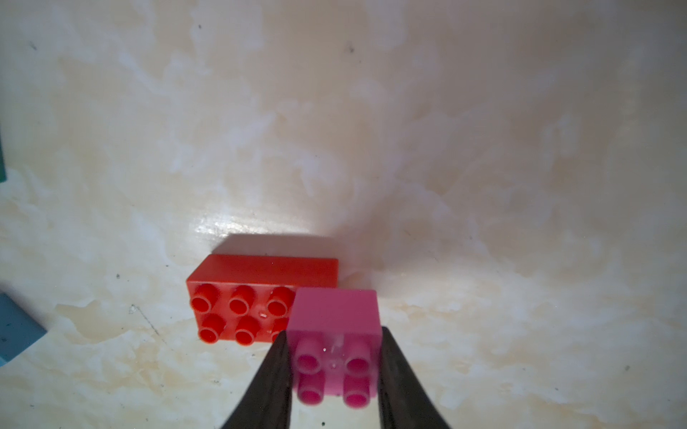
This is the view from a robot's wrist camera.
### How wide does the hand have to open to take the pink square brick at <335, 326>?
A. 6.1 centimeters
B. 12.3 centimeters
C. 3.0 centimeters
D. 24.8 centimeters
C

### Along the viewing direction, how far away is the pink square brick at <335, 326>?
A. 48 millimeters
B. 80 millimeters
B

